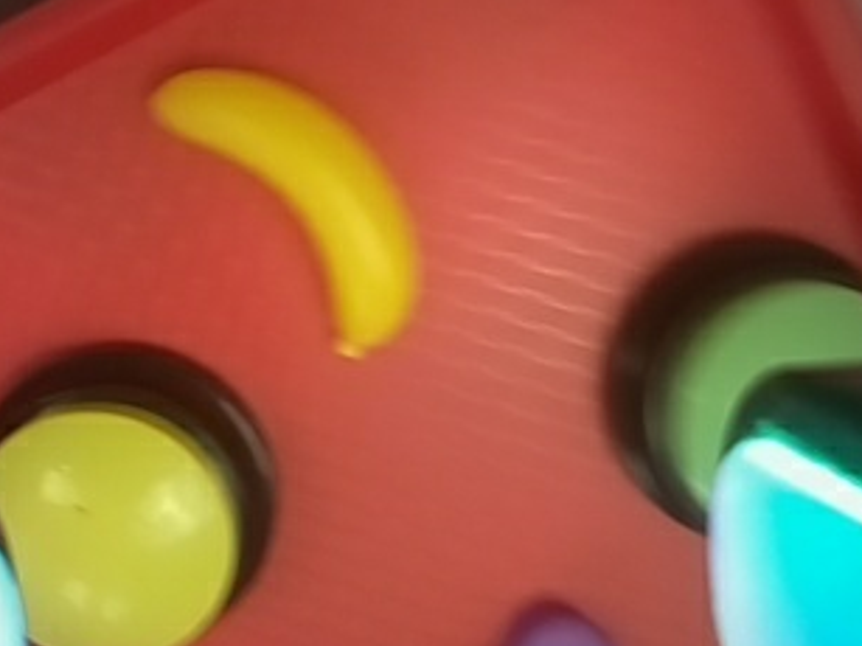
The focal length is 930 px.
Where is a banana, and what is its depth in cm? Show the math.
Position in the image: (307, 198)
Edges: (212, 67), (408, 319)
Size in the image = √((408 − 212)² + (319 − 67)²) = 319 px
Actual size ≈ 8.6 cm
Depth = focal length × actual size / size in the image = 930 × 8.6 / 319 = 25.1 cm
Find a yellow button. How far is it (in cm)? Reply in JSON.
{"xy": [113, 535], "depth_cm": 23.1}
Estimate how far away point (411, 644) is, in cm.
27.0
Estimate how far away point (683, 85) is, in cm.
26.3
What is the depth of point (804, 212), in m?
0.27
